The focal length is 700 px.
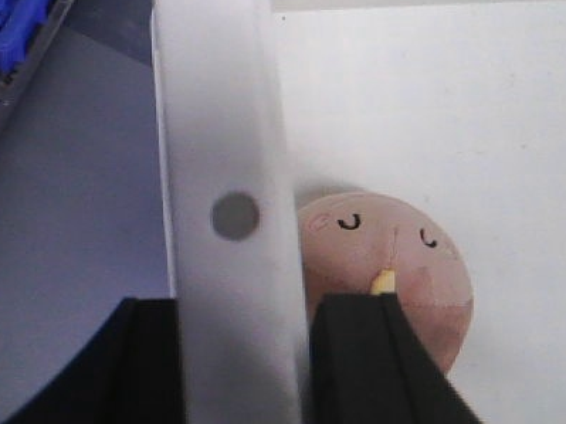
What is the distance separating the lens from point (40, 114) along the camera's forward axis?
1.06 metres

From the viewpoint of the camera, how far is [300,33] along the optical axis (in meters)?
0.34

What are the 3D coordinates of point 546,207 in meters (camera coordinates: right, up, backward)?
(0.130, 0.003, -0.355)

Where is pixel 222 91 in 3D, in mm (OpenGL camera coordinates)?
(-8, 17, -95)

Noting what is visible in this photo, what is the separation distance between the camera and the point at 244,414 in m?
0.09

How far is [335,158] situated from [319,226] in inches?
2.84

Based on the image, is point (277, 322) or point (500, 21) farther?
point (500, 21)

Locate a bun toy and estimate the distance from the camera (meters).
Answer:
(396,261), 0.276 meters

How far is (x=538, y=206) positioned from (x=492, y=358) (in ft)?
0.26

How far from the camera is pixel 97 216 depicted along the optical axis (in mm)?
1037

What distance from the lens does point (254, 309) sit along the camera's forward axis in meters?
0.09

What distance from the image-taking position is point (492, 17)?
35.9cm

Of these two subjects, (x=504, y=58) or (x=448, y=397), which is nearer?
(x=448, y=397)

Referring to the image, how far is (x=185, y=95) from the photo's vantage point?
0.310 ft

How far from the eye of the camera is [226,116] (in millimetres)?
93

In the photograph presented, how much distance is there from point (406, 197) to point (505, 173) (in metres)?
0.05

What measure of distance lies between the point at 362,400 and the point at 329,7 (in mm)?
293
